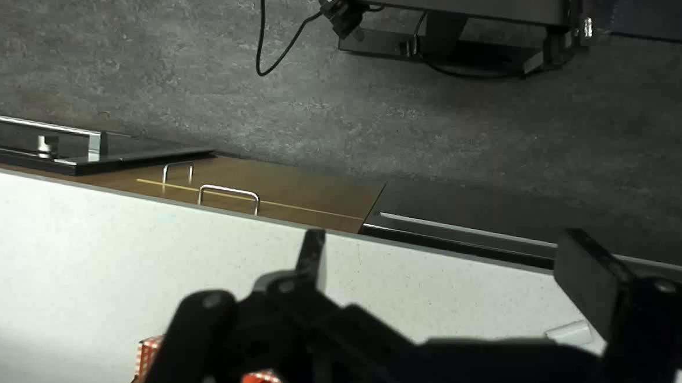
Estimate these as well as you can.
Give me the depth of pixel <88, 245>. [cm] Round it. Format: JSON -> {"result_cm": 66}
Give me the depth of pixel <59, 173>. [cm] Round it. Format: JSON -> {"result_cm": 80}
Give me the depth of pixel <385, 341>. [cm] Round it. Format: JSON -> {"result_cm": 9}
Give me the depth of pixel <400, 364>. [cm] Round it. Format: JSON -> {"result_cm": 8}
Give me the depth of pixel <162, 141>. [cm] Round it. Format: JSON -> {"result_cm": 150}
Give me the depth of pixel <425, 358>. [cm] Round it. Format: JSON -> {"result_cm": 8}
